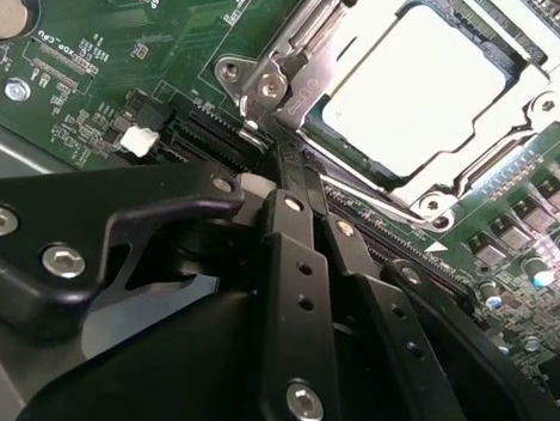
Operator: Quick one: depth of the grey metal cpu cover seen at (551, 110)?
Robot: ~14.4 cm.
Operator: Quick one: depth of the surface at (474, 140)?
Robot: ~15.1 cm.
Operator: Quick one: depth of the surface at (149, 101)?
Robot: ~13.4 cm.
Operator: Quick one: depth of the surface at (102, 4)?
Robot: ~13.2 cm.
Operator: Quick one: depth of the surface at (140, 209)?
Robot: ~8.7 cm.
